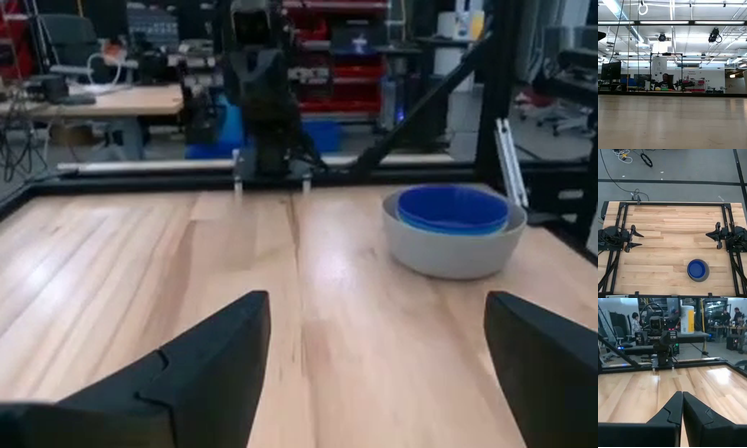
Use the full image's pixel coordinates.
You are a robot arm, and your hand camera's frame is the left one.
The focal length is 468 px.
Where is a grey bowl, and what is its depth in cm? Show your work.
Pixel: (451, 253)
Endpoints: (385, 232), (518, 241)
Span in the image = sqrt((518 - 385)**2 + (241 - 232)**2) = 133 px
Real span ~ 13.8 cm
Distance from the camera = focal length * real span / span in the image = 468 * 13.8 / 133 = 48.6 cm
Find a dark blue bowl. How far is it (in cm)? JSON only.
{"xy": [453, 208], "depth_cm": 56.0}
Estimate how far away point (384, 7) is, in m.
3.938
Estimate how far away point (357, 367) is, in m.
0.361
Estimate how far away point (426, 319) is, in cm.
42.5
